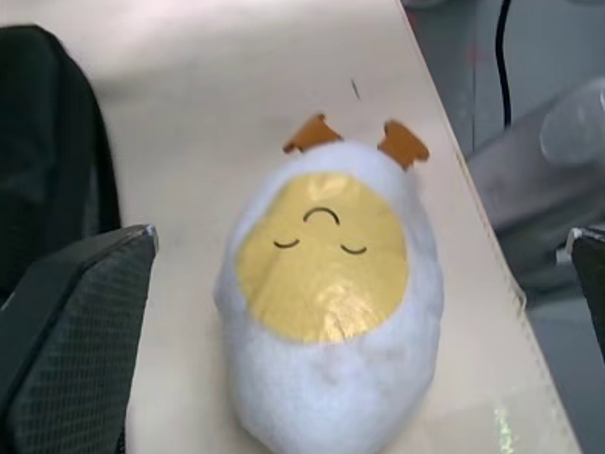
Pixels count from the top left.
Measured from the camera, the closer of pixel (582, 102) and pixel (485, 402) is pixel (485, 402).
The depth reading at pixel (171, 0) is 32.4 centimetres.
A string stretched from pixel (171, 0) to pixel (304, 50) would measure 8.2 centimetres.
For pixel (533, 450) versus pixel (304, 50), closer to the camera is pixel (533, 450).
